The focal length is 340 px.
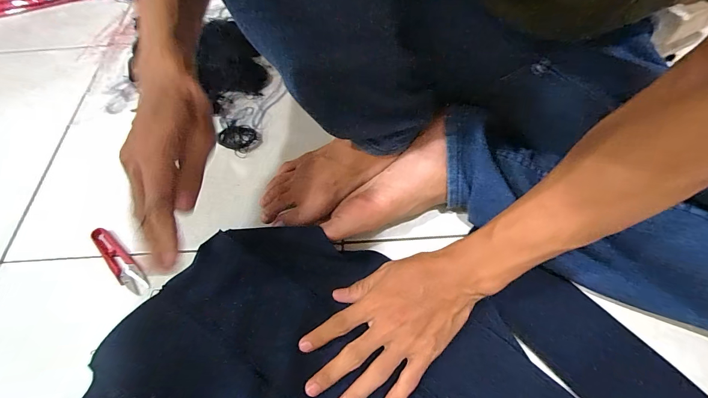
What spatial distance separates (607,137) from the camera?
239 mm

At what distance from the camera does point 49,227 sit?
458 mm

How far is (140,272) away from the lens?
37.8cm

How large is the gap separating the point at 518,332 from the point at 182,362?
320mm

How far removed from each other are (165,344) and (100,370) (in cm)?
6.2

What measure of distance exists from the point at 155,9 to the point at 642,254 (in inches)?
19.67

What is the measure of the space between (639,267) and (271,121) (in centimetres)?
45.5

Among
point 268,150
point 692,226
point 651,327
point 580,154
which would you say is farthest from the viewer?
point 268,150

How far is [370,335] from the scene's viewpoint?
0.31 metres

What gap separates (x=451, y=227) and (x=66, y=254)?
0.54 m

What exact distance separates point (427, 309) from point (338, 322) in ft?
0.28

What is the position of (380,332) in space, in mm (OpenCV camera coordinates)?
(25, 123, 310)

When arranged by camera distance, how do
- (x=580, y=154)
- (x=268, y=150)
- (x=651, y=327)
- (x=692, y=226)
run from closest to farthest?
(x=580, y=154) → (x=692, y=226) → (x=651, y=327) → (x=268, y=150)

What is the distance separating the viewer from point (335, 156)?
0.39 meters

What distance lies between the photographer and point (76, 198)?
0.49 meters

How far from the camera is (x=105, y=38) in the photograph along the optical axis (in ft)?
1.94

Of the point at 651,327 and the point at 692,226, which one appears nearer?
the point at 692,226

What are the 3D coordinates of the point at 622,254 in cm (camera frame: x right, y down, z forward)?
(25.4, 5.2, 31.8)

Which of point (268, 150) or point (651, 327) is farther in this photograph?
point (268, 150)

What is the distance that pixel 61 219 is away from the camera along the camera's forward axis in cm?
47.6

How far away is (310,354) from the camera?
0.32m

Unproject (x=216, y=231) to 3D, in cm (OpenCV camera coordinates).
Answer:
(-16.2, 3.8, 39.5)
